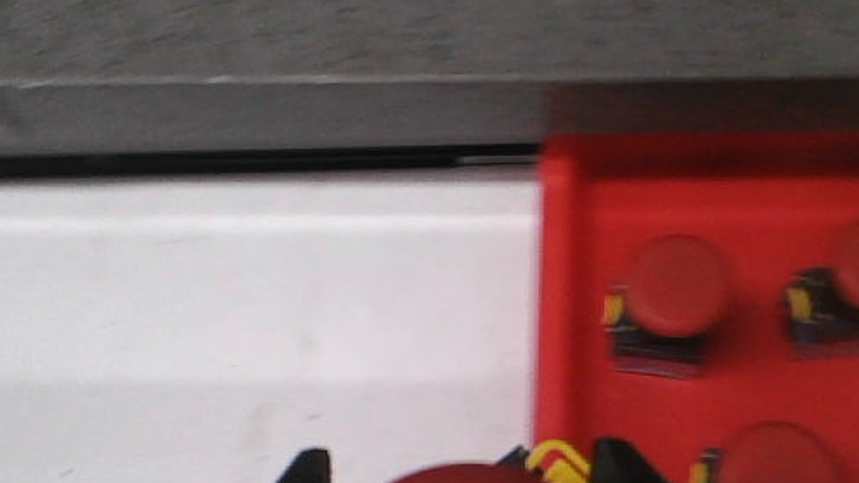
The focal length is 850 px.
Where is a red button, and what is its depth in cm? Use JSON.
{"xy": [678, 296], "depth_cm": 30.0}
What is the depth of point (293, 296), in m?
0.397
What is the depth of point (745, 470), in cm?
27.7
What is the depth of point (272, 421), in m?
0.375
